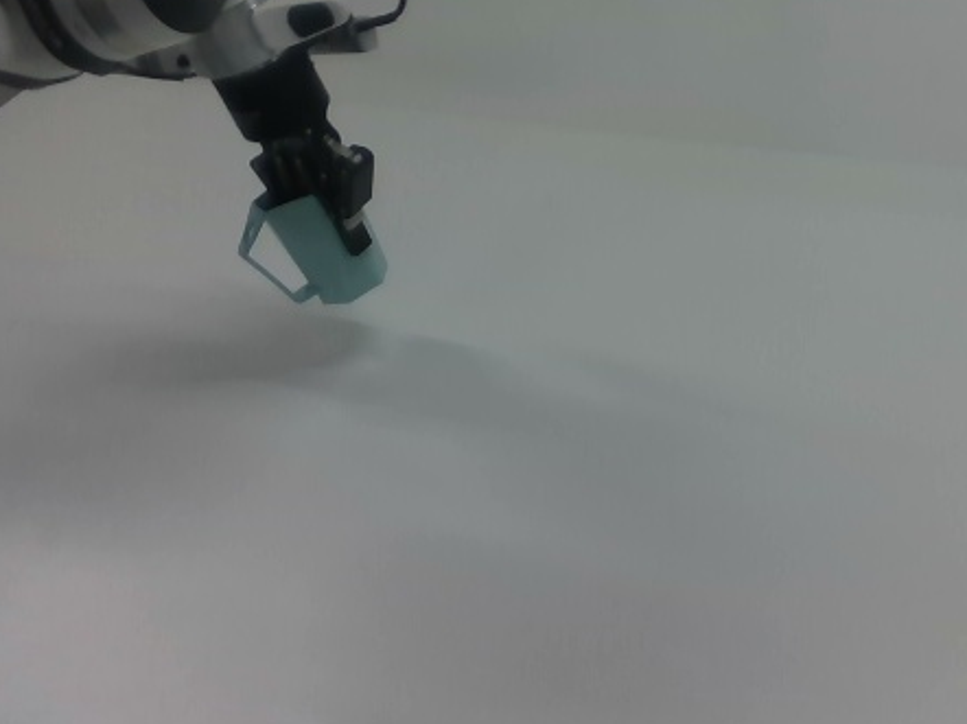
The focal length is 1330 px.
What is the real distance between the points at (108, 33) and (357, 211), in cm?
27.1
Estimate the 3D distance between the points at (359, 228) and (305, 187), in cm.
5.5
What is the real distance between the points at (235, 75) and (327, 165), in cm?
10.0
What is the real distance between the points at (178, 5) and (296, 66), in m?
0.15
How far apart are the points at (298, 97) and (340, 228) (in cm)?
12.7
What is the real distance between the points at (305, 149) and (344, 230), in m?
0.08
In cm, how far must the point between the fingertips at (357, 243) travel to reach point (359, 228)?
2.6
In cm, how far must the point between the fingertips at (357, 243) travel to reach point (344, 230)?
2.6
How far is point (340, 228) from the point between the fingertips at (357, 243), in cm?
2.7
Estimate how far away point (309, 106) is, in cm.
101.8
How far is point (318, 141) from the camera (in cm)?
102.4
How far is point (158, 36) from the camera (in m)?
0.88
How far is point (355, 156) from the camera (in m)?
1.02
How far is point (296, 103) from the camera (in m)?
1.01
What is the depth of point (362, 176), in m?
1.04
